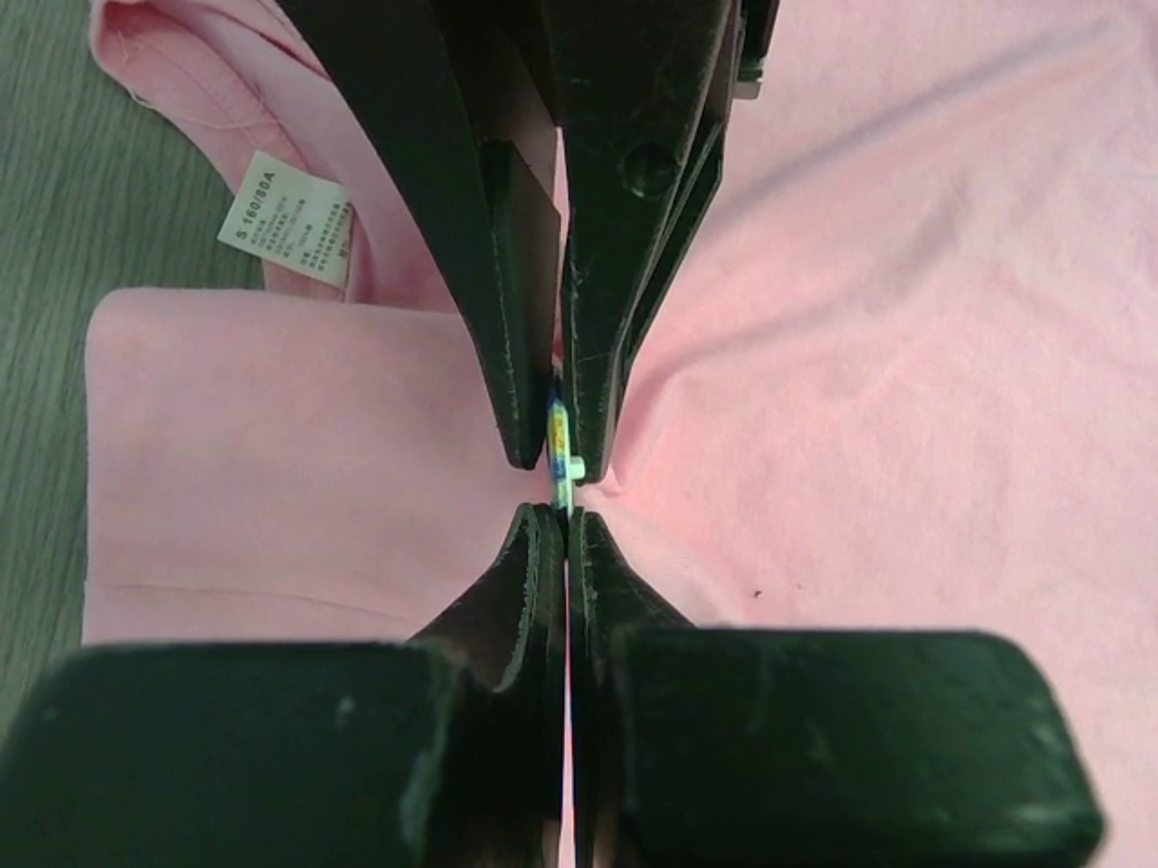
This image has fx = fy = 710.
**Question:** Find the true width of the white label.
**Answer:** Around 3.8 centimetres

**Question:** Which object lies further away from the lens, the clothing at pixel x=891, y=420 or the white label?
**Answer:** The clothing

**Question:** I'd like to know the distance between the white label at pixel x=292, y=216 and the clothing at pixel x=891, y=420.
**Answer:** Around 22.1 centimetres

